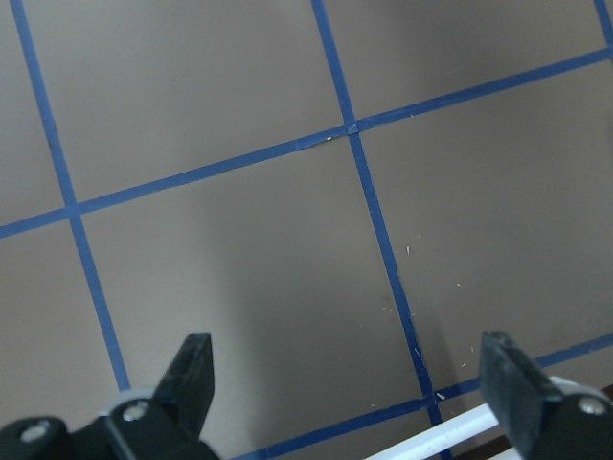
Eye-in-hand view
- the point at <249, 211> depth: 37.4 centimeters
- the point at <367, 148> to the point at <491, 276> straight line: 15.1 centimeters
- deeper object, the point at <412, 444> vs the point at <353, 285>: the point at <353, 285>
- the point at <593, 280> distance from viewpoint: 38.1 centimeters
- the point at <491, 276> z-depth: 37.8 centimeters
